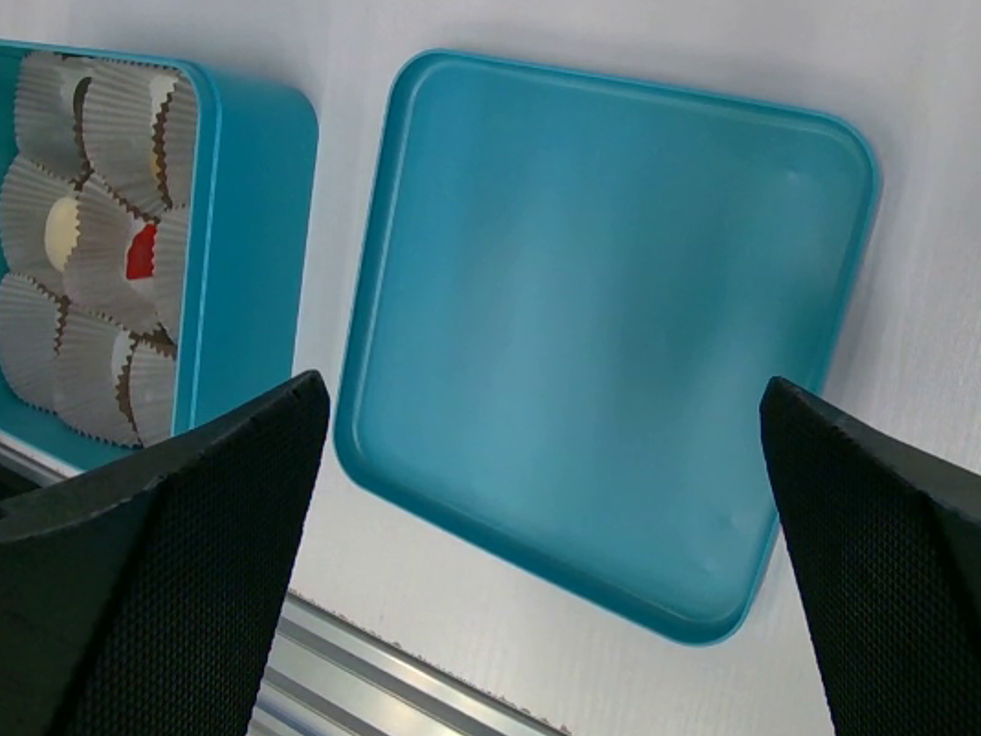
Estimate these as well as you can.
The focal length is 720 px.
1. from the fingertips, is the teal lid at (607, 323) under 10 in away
yes
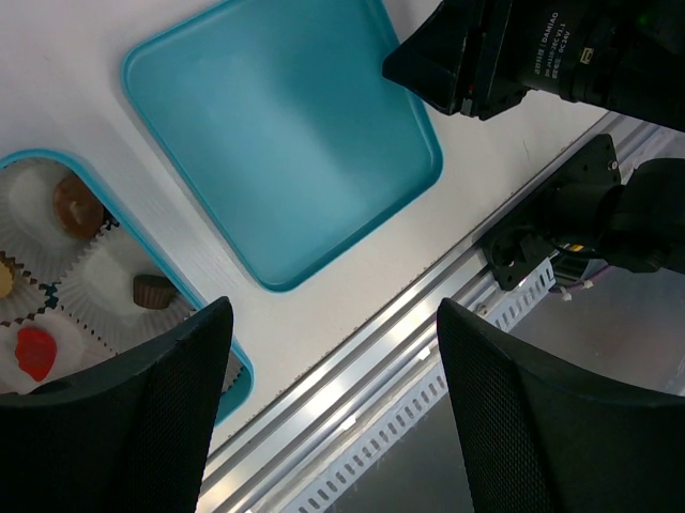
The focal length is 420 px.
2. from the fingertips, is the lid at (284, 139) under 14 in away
yes
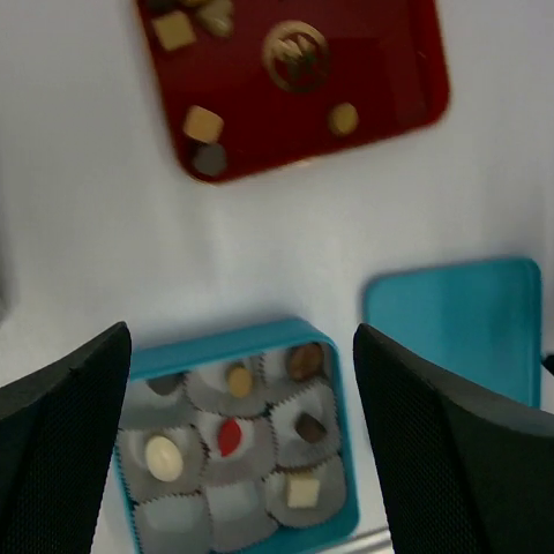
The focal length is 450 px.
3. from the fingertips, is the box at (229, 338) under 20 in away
yes
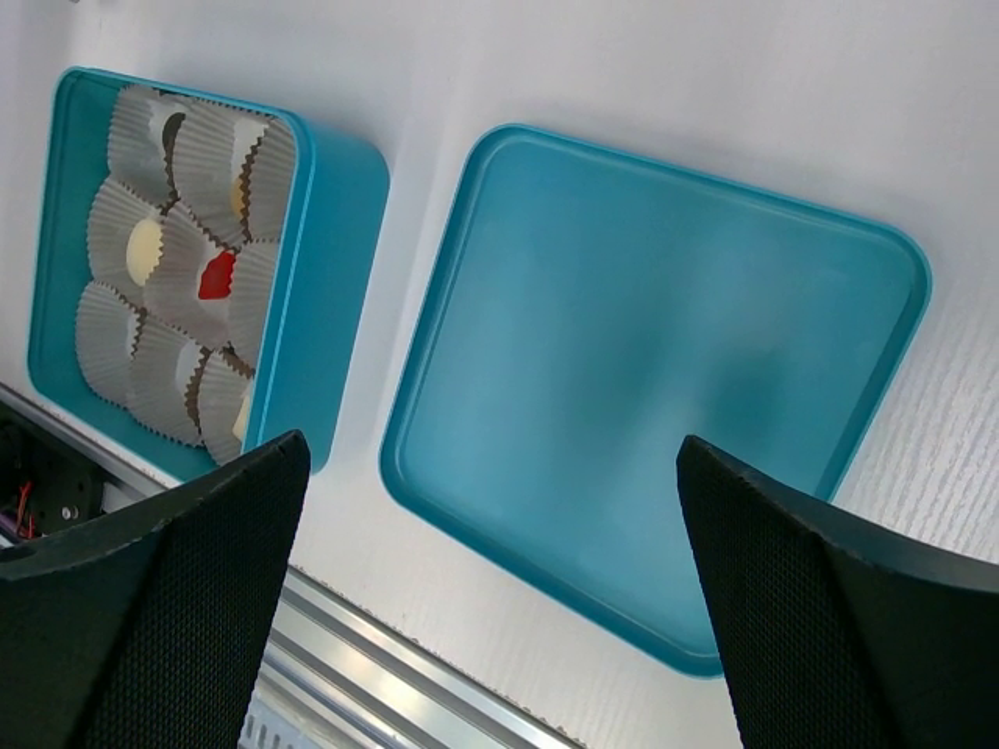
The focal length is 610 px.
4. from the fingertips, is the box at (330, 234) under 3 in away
no
